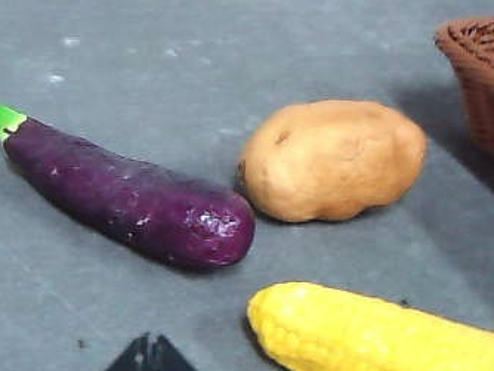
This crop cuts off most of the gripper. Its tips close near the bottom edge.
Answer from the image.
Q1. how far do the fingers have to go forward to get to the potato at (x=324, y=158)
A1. 7.7 in forward.

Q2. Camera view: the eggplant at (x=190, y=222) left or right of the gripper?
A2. Pretty sure it's right.

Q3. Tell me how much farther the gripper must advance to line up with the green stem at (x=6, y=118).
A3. Roughly 9.7 in.

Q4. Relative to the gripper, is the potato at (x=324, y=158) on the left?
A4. No

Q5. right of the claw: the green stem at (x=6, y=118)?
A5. No

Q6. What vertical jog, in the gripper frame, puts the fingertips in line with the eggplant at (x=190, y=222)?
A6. You'd move 1.2 in down.

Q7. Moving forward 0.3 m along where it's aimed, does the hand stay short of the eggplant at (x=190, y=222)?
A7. No

